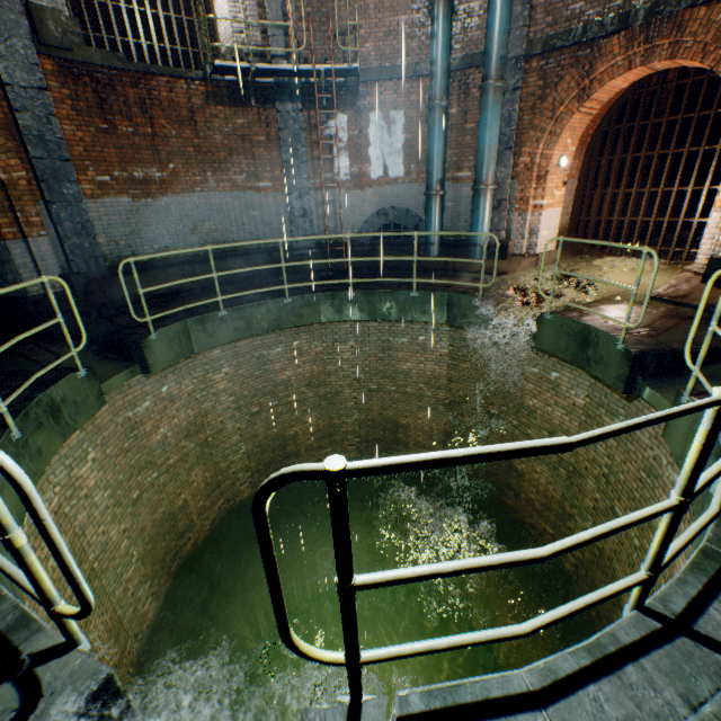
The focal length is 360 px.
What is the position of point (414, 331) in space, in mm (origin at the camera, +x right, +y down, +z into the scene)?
(1286, -690, 8664)

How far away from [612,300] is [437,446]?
17.3 ft

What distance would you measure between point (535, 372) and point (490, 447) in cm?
669

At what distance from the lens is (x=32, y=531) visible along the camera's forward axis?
13.5 feet

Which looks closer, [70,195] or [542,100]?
[70,195]

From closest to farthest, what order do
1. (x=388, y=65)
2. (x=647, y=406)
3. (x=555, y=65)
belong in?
1. (x=647, y=406)
2. (x=555, y=65)
3. (x=388, y=65)

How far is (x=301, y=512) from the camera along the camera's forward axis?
10734 millimetres

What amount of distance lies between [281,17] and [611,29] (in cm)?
721

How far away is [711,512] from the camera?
78.5 inches

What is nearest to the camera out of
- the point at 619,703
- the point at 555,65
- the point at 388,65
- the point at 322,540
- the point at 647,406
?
the point at 619,703

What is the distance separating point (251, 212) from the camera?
10188mm

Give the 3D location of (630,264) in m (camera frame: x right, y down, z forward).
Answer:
(7.63, -2.72, 10.20)

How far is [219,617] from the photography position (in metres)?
9.09

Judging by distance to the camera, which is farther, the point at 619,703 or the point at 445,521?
the point at 445,521

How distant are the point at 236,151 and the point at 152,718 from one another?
12.1m

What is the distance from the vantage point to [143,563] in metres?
6.46

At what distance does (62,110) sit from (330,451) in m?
9.73

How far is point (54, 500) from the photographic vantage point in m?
4.64

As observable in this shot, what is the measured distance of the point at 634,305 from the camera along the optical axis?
6.29m

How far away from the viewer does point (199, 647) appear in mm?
8406

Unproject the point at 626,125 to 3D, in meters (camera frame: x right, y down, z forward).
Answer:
(7.04, -6.21, 9.53)

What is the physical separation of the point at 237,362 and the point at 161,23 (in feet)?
32.6

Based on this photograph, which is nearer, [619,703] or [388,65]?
[619,703]
